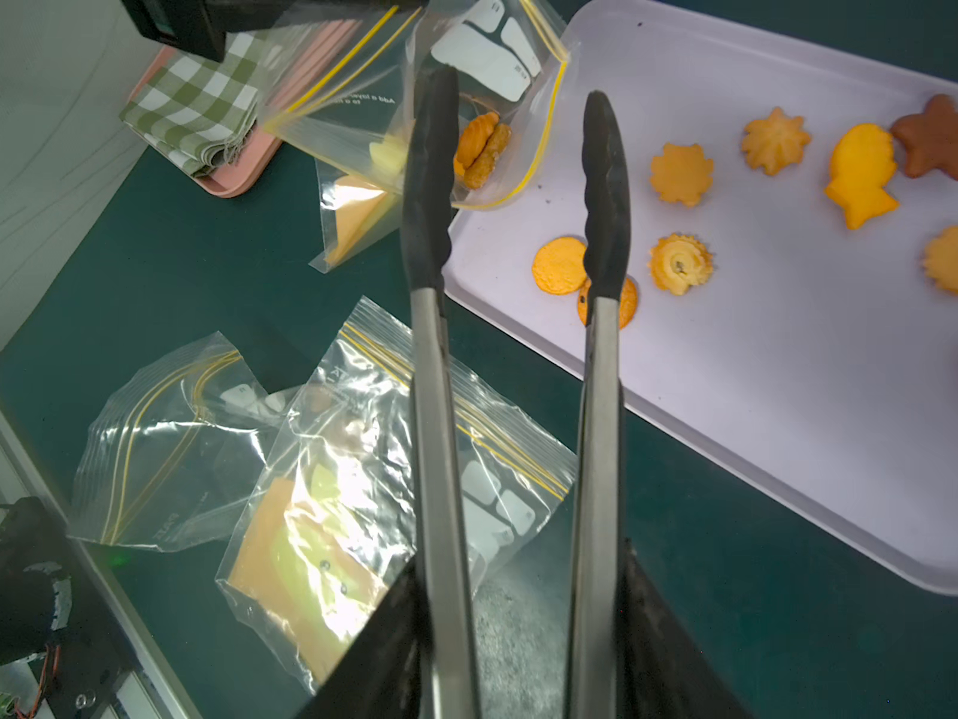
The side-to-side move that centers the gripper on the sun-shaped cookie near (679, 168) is 0.11 m right.
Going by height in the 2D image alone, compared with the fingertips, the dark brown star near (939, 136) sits higher.
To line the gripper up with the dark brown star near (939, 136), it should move 0.26 m right and 0.09 m up.
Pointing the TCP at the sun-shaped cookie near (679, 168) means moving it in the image up.
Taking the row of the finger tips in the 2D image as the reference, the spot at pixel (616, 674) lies below it.
